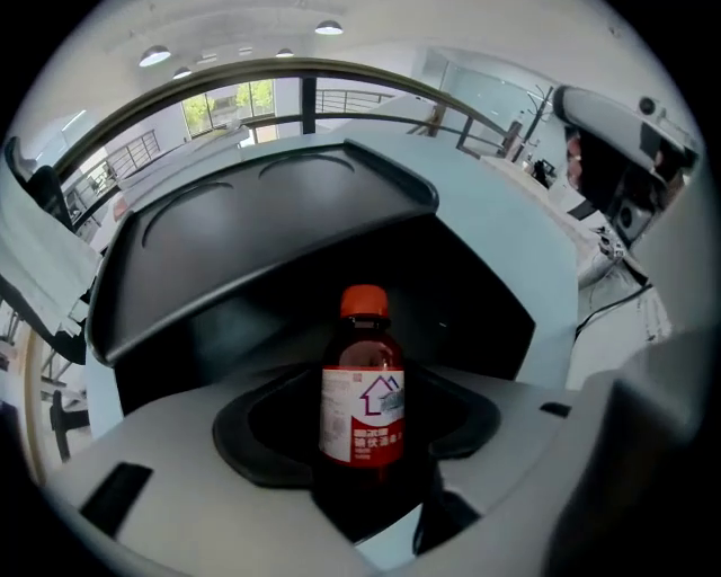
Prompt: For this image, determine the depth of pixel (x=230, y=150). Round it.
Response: 27 cm

